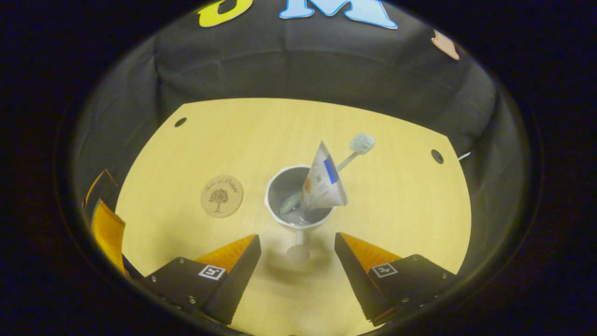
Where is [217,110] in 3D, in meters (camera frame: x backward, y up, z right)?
(-0.392, 0.224, -0.265)

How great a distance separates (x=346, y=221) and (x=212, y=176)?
0.877ft

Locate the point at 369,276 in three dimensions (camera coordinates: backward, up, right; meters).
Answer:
(-0.063, -0.073, 0.043)

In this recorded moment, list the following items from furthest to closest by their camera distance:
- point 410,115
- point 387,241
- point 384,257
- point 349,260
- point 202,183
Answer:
point 410,115 > point 202,183 > point 387,241 > point 349,260 > point 384,257

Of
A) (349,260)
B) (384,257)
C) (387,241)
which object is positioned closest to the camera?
(384,257)

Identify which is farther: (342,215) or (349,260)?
(342,215)

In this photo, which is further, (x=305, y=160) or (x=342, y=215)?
(x=305, y=160)

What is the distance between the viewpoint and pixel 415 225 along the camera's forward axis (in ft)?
0.662

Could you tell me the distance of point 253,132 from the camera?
0.329m

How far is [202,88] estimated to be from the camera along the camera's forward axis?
46.3 centimetres

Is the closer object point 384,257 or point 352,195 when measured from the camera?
point 384,257

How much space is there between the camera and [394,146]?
0.303m

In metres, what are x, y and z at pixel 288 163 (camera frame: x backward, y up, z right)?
(-0.281, 0.019, -0.022)

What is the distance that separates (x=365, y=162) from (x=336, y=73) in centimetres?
33.3

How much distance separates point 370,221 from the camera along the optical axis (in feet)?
0.711

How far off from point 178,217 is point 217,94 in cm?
58.1

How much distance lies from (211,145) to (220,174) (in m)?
0.106

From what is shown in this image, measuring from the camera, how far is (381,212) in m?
0.223

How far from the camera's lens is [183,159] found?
0.290 meters

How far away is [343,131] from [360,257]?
1.002 feet

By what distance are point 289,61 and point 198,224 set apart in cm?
55.3

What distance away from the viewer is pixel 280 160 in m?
0.285

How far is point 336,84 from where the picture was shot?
395 mm
